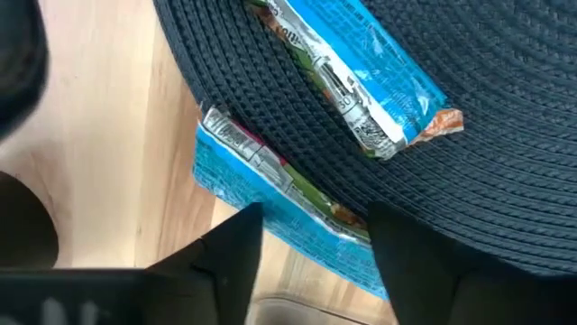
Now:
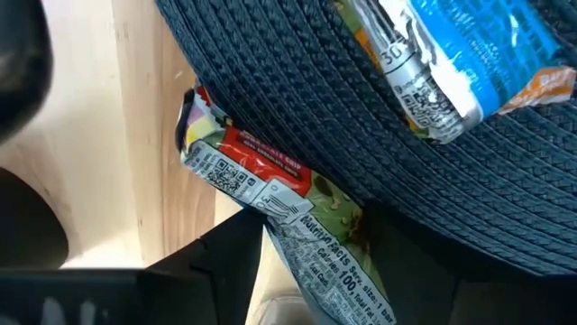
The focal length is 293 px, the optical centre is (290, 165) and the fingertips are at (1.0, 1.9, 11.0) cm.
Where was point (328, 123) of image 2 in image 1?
[307, 152]
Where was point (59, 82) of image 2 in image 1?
[88, 101]
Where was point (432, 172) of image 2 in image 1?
[384, 185]
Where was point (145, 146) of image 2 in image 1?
[158, 159]
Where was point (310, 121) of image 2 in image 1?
[293, 151]
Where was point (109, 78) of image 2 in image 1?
[137, 105]
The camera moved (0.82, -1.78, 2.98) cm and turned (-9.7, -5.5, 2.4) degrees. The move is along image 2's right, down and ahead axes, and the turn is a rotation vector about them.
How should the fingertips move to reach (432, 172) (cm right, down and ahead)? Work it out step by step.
In image 1: (384, 185)
Lens distortion: small
Corrected for the turn = (384, 185) rotated by (9.7, 5.5, -2.4) degrees = (416, 130)
Shift in y = 130 - 172 = -42 px
Pixels from centre = 130 - 165 = -35 px
Depth = (focal length · move down - pixels from centre · move ahead) / shift = (293 · (-1.78) - (-35) · 2.98) / (-42) = (-521.54 - (-104.3)) / (-42) = -417.24 / (-42) = 9.9 cm
Right of the camera = (x - centre x) · depth / focal length = (432 - 290) · 9.9 / 293 = 4.8 cm
Down from the camera = (y - centre y) · depth / focal length = (172 - 165) · 9.9 / 293 = 0.2 cm
From the fingertips = (right, down, depth) - fingertips = (4.8, 0.2, 9.9) - (1.0, 1.9, 11.0) = (3.8, -1.7, -1.1) cm
Would the fingertips close on that exact spot? no
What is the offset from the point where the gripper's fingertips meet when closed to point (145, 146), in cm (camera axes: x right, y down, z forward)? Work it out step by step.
In image 1: (158, 159)
Lens distortion: small
Corrected for the turn = (158, 159) rotated by (9.7, 5.5, -2.4) degrees = (188, 115)
Shift in x = 188 - 145 = 43 px
Pixels from centre = 188 - 290 = -102 px
Depth = (focal length · move right - pixels from centre · move ahead) / shift = (293 · 0.82 - (-102) · 2.98) / 43 = (240.26 - (-303.96)) / 43 = 544.22 / 43 = 12.7 cm
Right of the camera = (x - centre x) · depth / focal length = (145 - 290) · 12.7 / 293 = -6.3 cm
Down from the camera = (y - centre y) · depth / focal length = (146 - 165) · 12.7 / 293 = -0.8 cm
From the fingertips = (right, down, depth) - fingertips = (-6.3, -0.8, 12.7) - (1.0, 1.9, 11.0) = (-7.3, -2.7, 1.7) cm
Would the fingertips close on that exact spot? no
